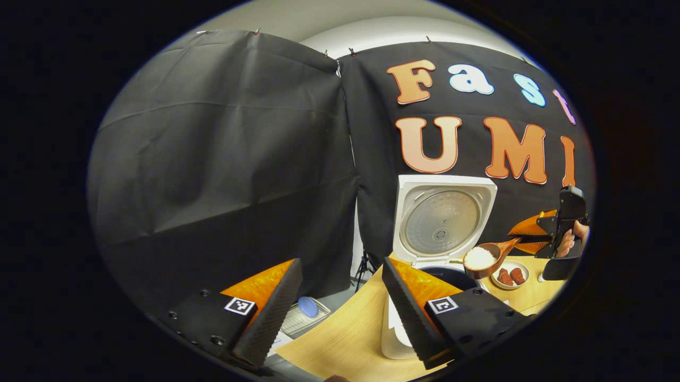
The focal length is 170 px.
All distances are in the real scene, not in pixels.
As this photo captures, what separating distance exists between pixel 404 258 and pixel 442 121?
0.699 meters

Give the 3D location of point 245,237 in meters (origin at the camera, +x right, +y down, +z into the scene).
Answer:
(-0.328, 0.177, 0.505)

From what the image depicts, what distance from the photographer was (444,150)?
665mm

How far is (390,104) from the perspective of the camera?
0.797 m

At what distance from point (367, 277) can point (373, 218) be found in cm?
70.9

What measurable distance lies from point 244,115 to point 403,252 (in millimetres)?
676

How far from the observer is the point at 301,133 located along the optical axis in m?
0.665

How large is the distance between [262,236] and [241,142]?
15.02 inches

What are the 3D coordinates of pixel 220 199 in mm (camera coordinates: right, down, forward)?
(-361, 23, 421)

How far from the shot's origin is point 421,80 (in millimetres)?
631

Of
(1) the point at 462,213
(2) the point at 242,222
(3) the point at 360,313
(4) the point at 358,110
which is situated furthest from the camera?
(4) the point at 358,110

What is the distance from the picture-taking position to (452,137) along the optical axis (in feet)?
2.029

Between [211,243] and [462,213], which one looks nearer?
[462,213]

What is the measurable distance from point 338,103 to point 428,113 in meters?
0.532

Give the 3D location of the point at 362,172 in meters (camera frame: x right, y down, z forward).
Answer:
(0.137, -0.142, 1.033)

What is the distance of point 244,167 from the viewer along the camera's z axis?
475 mm

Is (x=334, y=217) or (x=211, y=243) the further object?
(x=334, y=217)

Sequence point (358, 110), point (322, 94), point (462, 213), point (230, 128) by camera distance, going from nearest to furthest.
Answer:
point (462, 213)
point (230, 128)
point (322, 94)
point (358, 110)

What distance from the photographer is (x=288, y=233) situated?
67.4cm

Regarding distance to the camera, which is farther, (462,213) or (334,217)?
(334,217)

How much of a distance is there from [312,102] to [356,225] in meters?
0.915

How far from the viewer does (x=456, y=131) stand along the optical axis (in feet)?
1.964

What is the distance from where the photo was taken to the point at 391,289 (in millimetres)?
110
